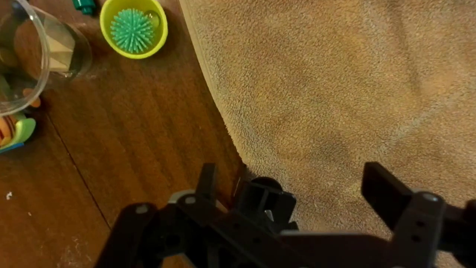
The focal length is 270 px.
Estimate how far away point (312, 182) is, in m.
0.320
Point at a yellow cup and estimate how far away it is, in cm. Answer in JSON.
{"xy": [135, 56], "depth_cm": 25.1}
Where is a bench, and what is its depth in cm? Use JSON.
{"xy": [156, 130], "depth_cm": 30.3}
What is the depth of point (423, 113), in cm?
29.8
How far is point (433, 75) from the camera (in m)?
0.290
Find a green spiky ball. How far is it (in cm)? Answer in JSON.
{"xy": [132, 31], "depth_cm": 24.7}
